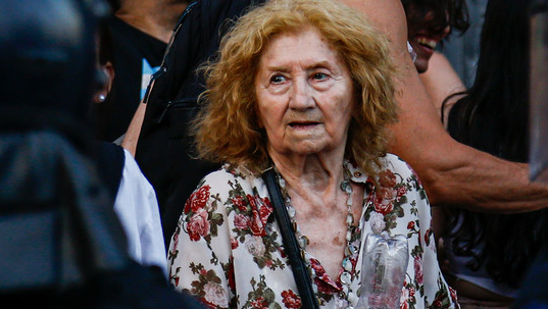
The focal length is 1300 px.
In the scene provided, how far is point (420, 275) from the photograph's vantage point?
11.2ft

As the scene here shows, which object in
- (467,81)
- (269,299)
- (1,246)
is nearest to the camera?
(1,246)

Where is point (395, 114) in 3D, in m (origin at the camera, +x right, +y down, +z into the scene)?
(0.33, -0.11, 3.50)

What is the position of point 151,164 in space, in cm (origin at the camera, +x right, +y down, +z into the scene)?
(-35, 3, 371)

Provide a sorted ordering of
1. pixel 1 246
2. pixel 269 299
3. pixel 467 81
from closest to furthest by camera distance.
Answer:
pixel 1 246 → pixel 269 299 → pixel 467 81

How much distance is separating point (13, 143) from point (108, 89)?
3.26m

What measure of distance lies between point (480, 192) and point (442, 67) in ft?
4.67

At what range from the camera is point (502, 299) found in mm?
3854

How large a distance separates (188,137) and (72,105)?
2.04 meters

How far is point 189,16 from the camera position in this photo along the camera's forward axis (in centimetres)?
378

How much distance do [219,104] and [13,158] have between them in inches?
75.4

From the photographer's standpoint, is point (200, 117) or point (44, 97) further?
point (200, 117)

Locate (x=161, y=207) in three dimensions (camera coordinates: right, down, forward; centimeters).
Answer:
(-32, 15, 376)

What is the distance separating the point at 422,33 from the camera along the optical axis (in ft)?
15.1

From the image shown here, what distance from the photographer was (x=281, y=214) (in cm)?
326

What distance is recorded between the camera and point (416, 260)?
3.42 metres

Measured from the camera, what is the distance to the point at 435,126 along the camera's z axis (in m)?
3.60

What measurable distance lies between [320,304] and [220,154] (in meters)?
0.49

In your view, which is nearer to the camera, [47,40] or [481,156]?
[47,40]

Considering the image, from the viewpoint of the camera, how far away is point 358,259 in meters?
3.32

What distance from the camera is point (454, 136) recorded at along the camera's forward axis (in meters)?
4.03

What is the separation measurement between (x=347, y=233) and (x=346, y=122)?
301 millimetres

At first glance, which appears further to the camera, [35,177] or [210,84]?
[210,84]
